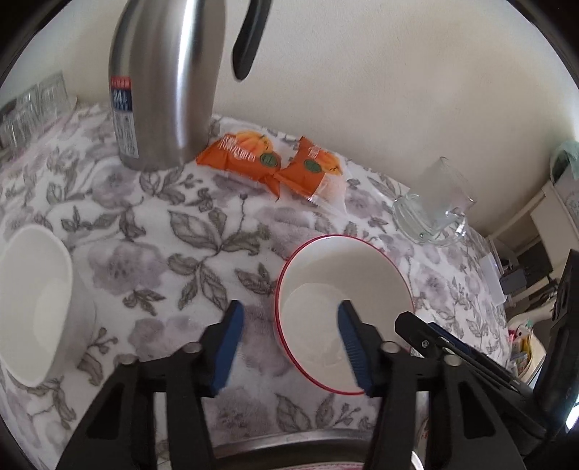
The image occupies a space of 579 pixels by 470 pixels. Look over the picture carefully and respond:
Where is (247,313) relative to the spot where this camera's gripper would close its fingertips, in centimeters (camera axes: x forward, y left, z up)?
(4.4, 3.4, -1.8)

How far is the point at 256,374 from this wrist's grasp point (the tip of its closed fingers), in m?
0.071

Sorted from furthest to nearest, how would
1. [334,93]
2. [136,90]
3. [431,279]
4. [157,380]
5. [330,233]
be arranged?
[334,93] → [431,279] → [330,233] → [136,90] → [157,380]

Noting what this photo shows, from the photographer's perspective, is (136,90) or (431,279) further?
(431,279)

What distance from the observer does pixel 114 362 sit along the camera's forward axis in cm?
11.6

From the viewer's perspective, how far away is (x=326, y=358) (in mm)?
176

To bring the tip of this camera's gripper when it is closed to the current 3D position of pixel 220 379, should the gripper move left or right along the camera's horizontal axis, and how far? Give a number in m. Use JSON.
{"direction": "left", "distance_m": 0.025}

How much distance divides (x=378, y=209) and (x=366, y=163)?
137mm

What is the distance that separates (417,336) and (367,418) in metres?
0.104

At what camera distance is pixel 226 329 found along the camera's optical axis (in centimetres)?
8.8

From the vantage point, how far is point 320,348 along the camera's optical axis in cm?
17.9

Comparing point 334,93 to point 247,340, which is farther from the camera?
point 334,93

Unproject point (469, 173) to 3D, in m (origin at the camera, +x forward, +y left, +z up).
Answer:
(0.345, -0.394, 0.165)

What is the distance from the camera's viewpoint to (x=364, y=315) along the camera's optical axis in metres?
0.182

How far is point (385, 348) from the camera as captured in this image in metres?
0.073

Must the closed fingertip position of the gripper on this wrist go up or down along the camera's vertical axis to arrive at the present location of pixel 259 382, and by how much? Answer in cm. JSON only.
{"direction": "down", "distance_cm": 7.0}

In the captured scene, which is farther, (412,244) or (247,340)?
(412,244)

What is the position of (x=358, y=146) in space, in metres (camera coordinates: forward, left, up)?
(0.358, -0.127, 0.184)

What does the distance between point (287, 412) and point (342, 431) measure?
0.061 meters

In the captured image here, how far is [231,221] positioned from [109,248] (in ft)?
0.405

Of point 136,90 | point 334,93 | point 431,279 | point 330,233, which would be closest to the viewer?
point 136,90

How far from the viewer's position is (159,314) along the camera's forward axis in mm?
149

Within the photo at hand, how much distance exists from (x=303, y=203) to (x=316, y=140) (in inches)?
7.16

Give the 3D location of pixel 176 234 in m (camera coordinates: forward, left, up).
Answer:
(0.182, 0.101, 0.013)

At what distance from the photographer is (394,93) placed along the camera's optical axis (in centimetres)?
26.2

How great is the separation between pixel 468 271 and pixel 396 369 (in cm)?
40.2

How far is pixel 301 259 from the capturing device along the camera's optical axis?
15.3cm
